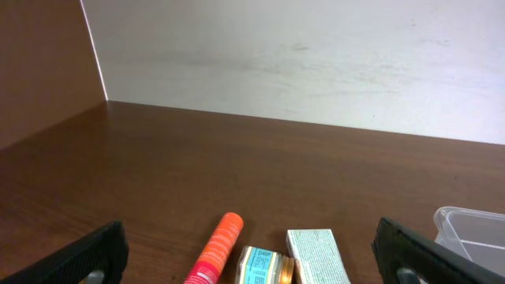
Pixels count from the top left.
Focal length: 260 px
1. If I tell the robot to shift its gripper rightward in the camera frame, will that help it reach the orange tube?
No
2. From the camera's point of view, which way should the gripper move to reach the orange tube, right or left?
Left
